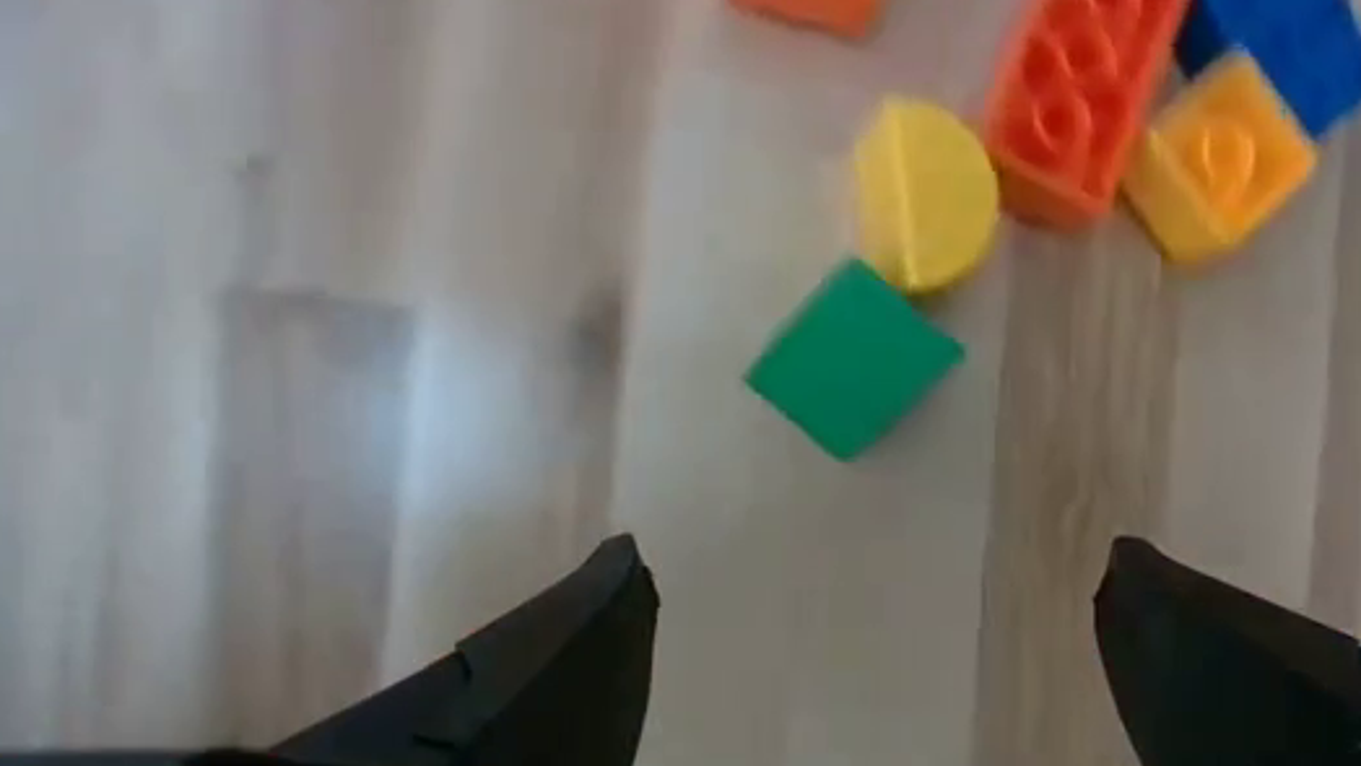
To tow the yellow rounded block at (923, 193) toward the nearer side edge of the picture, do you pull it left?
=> no
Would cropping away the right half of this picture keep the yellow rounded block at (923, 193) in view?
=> no
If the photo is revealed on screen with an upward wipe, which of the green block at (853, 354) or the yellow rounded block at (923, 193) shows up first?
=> the green block
